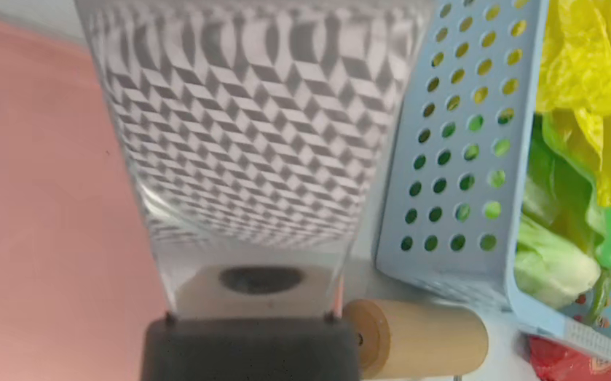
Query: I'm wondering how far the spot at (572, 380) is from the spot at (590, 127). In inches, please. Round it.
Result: 9 in
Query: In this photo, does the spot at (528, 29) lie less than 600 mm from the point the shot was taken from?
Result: yes
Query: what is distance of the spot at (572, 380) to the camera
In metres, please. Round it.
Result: 0.42 m
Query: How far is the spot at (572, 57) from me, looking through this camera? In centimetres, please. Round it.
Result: 28 cm
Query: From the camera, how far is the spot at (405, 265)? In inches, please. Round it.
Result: 11 in
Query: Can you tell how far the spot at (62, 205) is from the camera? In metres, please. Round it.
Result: 0.17 m
